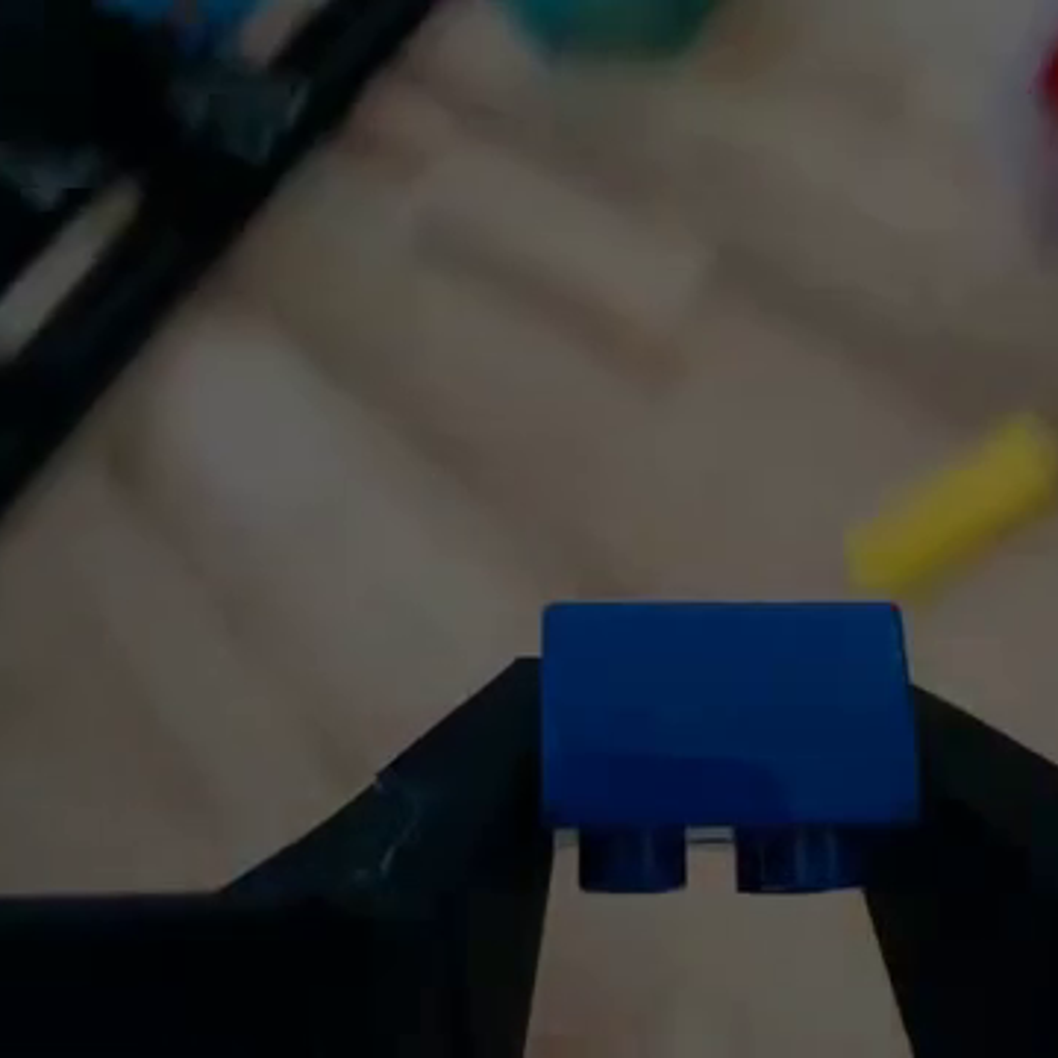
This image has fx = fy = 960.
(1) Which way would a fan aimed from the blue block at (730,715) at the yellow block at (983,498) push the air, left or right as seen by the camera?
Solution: right
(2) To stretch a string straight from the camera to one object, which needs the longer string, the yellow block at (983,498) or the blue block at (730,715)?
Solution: the yellow block
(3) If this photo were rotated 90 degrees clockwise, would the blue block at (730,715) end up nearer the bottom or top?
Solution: bottom
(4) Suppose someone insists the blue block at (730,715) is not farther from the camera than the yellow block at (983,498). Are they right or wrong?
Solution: right
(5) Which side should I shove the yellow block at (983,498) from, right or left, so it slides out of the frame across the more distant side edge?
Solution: right
